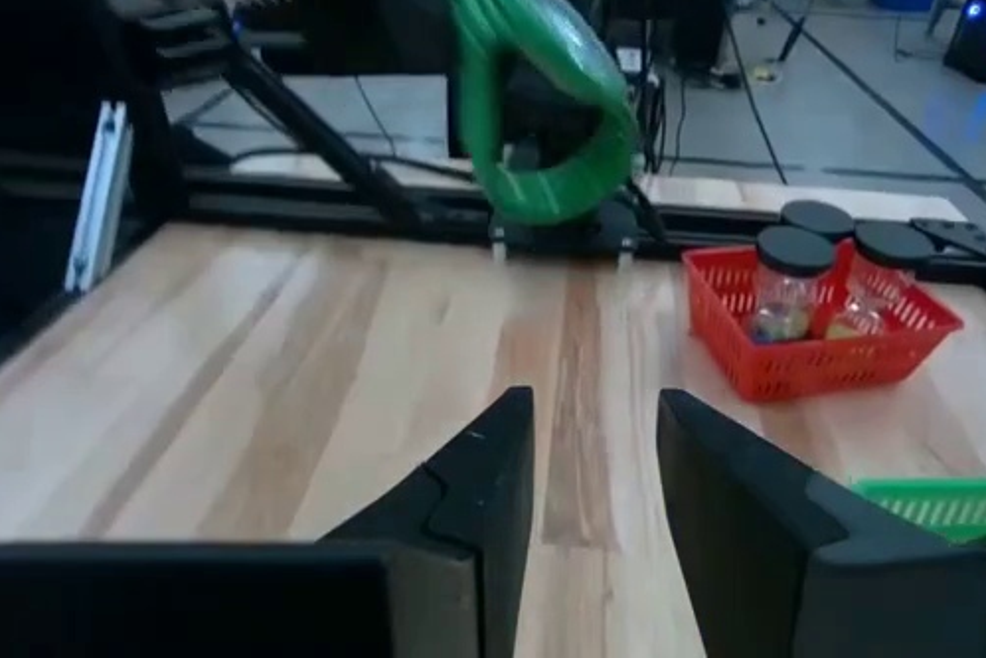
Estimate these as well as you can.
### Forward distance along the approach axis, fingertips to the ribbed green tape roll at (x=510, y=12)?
Something like 56 millimeters.

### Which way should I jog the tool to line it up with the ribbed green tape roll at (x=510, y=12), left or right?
For the ribbed green tape roll at (x=510, y=12), it's left.

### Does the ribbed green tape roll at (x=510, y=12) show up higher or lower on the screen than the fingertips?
In the picture, the ribbed green tape roll at (x=510, y=12) appears higher than the fingertips.

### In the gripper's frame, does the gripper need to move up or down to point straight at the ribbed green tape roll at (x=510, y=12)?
In gripper coordinates, pointing straight at the ribbed green tape roll at (x=510, y=12) requires the gripper to move up.

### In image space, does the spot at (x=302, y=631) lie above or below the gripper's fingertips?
In the shot, the spot at (x=302, y=631) is below the gripper's fingertips.

